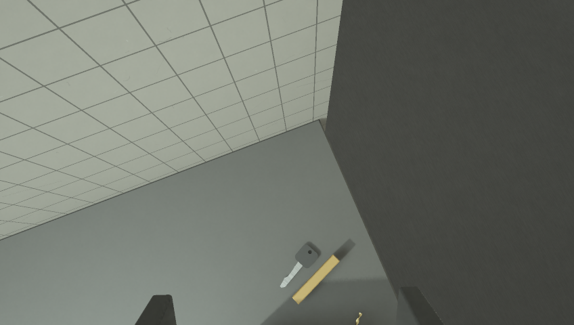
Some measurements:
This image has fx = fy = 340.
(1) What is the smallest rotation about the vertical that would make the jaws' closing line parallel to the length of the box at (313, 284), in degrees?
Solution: 43
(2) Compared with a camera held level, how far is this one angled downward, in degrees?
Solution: 74
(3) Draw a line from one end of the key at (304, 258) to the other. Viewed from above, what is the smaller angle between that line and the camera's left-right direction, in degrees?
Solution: 49
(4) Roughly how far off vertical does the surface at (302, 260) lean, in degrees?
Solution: 88
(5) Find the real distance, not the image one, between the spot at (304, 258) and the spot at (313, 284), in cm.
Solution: 2.9
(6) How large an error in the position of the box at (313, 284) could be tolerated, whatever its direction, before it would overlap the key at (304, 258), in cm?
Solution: 0.8
